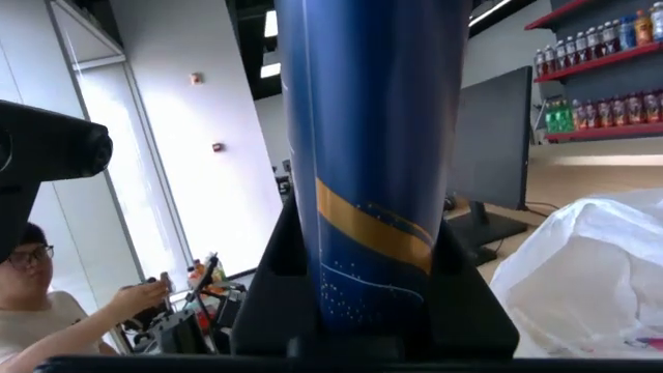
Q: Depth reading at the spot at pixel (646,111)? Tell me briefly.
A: 1.848 meters.
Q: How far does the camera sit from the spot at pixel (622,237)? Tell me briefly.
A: About 0.425 meters.
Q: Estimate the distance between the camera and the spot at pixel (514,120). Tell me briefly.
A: 0.666 meters from the camera.
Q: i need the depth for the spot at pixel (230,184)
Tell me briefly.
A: Maybe 4.407 meters.
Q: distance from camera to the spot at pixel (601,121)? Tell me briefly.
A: Approximately 2.118 meters.
